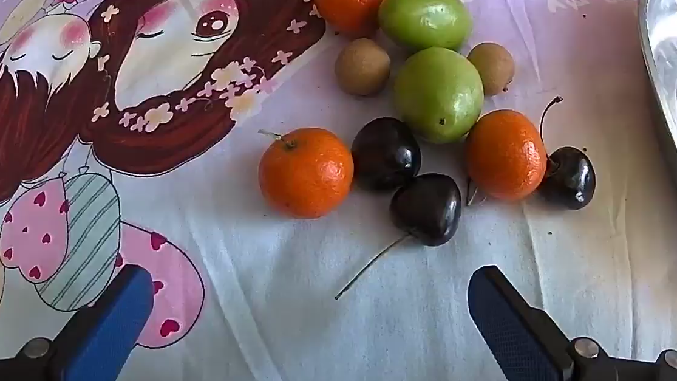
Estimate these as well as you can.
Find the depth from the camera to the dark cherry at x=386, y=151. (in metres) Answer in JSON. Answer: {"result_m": 0.144}
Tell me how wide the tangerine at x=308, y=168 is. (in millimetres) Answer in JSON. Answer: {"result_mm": 36}
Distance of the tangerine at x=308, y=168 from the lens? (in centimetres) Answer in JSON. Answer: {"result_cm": 13.4}
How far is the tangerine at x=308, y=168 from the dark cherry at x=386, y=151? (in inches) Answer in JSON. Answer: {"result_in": 1.3}
